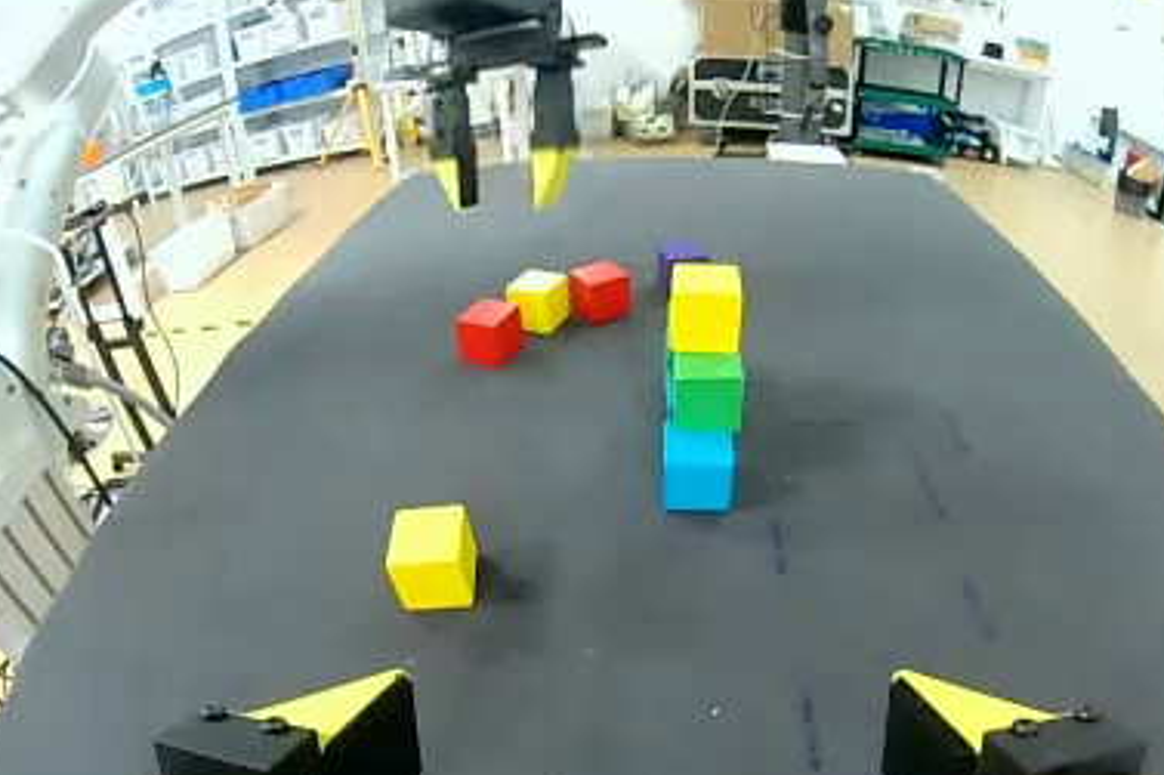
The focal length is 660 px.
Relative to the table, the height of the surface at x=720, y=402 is 4.8 cm.
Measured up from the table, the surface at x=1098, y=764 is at 14.9 cm.
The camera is 21.4 cm above the table.
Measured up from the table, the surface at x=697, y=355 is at 6.0 cm.
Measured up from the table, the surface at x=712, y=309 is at 8.1 cm.
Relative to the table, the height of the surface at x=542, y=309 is 1.9 cm.
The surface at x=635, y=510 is 0.0 cm above the table.
